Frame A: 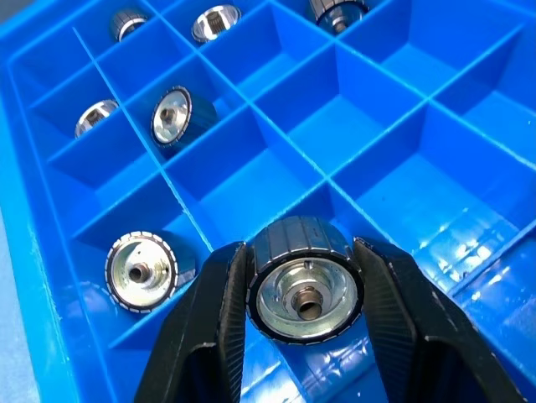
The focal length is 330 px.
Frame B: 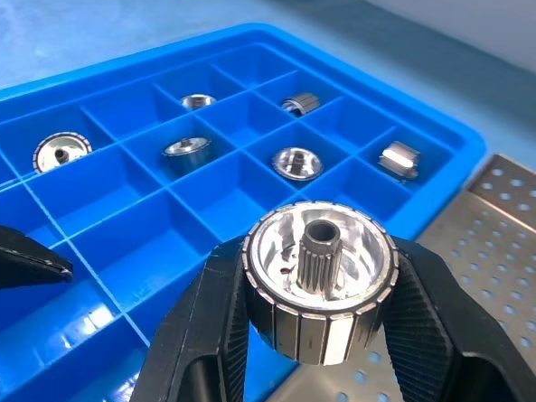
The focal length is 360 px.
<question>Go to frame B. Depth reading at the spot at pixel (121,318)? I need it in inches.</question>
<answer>6.2 in.</answer>
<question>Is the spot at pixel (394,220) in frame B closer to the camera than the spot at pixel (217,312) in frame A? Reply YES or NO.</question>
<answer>NO.</answer>
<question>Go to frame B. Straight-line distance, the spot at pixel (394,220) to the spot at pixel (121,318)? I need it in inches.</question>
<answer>5.6 in.</answer>
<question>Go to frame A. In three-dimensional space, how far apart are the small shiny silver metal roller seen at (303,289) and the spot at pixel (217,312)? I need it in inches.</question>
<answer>1.4 in.</answer>
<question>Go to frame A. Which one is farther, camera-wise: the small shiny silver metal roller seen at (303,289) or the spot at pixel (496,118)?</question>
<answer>The spot at pixel (496,118).</answer>
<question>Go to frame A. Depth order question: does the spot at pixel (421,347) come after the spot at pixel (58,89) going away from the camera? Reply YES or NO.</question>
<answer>NO.</answer>
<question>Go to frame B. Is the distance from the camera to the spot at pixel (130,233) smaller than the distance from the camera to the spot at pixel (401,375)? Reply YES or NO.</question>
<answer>NO.</answer>
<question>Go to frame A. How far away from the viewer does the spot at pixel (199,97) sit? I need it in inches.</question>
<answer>7.1 in.</answer>
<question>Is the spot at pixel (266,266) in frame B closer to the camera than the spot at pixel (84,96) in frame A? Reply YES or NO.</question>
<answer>YES.</answer>
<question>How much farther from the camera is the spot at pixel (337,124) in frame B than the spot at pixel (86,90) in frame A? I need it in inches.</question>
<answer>4.0 in.</answer>
